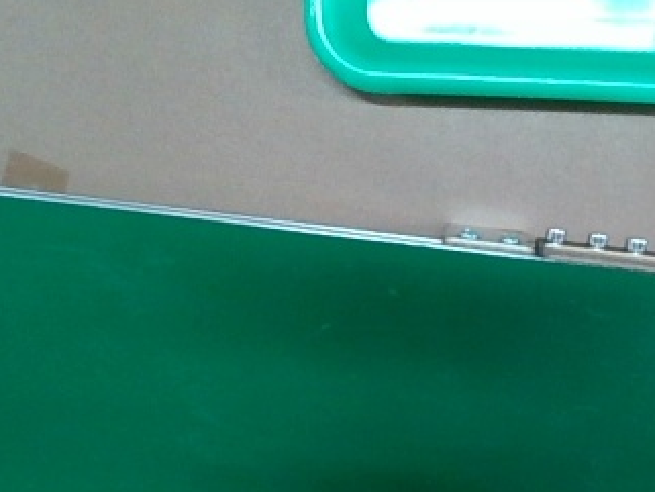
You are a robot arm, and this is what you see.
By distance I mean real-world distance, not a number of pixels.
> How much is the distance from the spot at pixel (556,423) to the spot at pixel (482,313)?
About 49mm
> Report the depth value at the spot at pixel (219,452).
About 302mm
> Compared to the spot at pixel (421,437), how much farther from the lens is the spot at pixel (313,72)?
About 65mm
